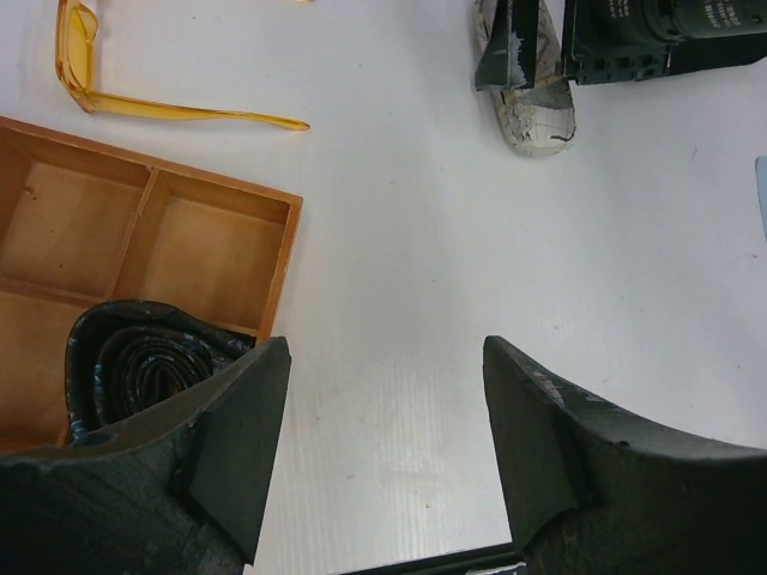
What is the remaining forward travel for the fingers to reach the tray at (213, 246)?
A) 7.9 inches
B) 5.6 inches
B) 5.6 inches
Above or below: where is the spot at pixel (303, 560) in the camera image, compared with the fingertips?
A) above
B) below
B) below
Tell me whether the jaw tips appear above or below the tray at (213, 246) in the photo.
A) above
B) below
B) below
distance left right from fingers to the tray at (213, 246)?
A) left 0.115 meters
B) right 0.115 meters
A) left 0.115 meters
